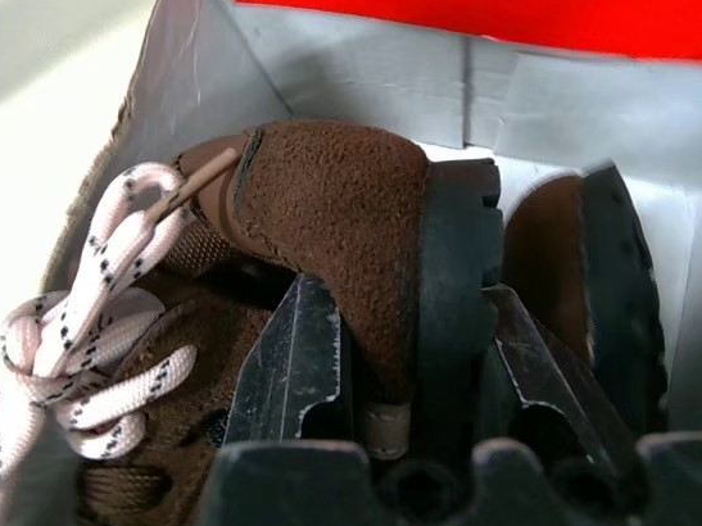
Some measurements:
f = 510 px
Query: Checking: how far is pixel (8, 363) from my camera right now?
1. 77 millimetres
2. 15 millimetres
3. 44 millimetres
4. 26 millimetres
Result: 1
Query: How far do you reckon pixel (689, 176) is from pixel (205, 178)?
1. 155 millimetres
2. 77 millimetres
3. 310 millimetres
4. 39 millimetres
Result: 1
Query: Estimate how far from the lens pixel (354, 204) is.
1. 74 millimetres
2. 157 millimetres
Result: 1
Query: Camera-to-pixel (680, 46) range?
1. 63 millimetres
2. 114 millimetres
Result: 2
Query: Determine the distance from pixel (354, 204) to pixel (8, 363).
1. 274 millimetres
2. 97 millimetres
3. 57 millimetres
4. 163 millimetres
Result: 3
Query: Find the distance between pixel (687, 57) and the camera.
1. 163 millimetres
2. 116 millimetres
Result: 2
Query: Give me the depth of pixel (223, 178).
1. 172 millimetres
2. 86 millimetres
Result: 2
